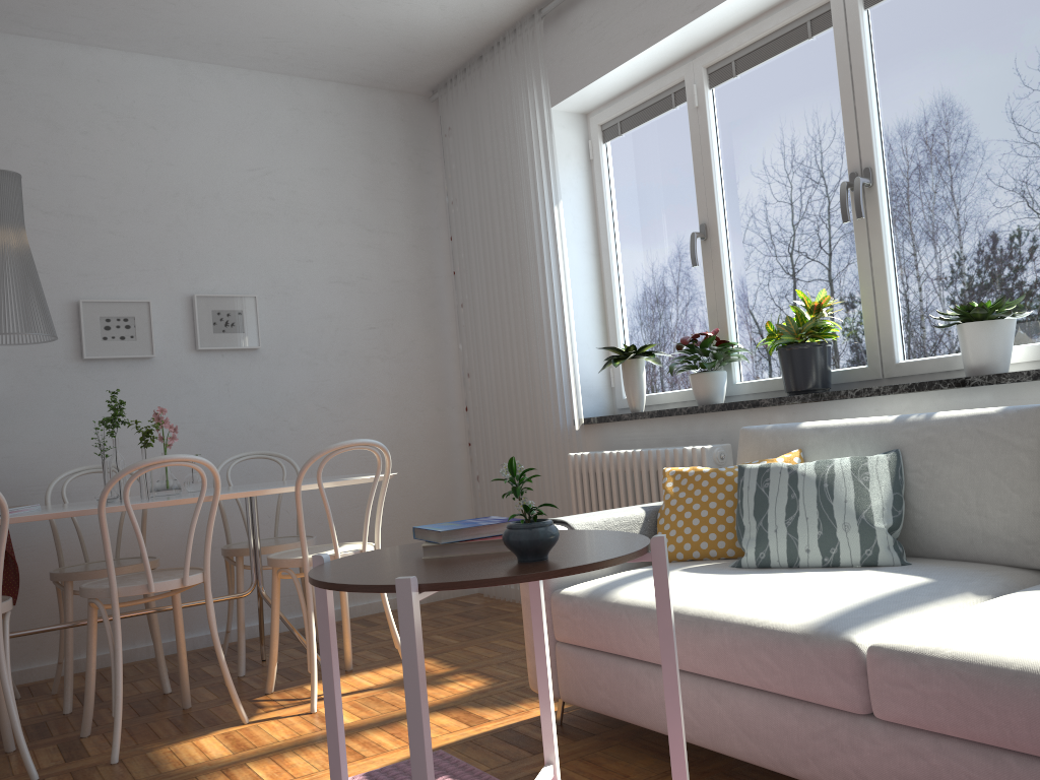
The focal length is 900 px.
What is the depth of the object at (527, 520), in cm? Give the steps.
Edges: (514, 456), (532, 562)
Physical size ≈ 17.9 cm
Size in the image = √((532 − 514)² + (562 − 456)²) = 108 px
Depth = focal length × physical size ÷ size in the image = 900 × 17.9 ÷ 108 = 149.2 cm
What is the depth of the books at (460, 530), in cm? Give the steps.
Edges: (413, 536), (506, 525)
Physical size ≈ 17.9 cm
Size in the image = √((506 − 413)² + (536 − 525)²) = 94 px
Depth = focal length × physical size ÷ size in the image = 900 × 17.9 ÷ 94 = 171.4 cm
